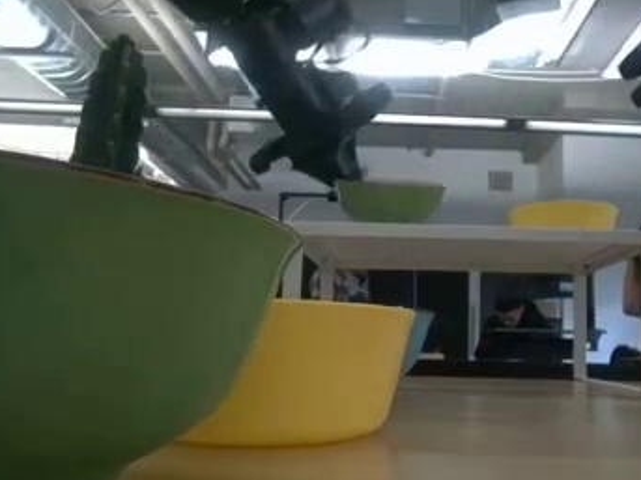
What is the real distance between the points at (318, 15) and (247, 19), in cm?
7.7
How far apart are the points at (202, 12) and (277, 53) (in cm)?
7.8
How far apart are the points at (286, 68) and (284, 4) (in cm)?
6.8
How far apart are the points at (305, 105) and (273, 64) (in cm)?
4.8
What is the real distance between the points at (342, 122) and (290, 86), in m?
0.07
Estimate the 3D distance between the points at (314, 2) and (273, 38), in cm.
6.6
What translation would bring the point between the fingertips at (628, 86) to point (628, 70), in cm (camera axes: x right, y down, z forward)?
-1.0, -0.2, -2.6
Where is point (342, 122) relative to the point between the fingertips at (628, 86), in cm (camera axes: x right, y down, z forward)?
-20.1, -2.9, 19.4
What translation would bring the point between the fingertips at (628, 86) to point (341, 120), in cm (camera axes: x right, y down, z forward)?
-20.3, -3.0, 19.4
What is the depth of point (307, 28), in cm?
61.3
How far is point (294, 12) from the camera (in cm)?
60.6
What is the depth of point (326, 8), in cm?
62.4
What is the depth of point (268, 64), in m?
0.59
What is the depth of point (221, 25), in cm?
57.2
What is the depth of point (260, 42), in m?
0.58
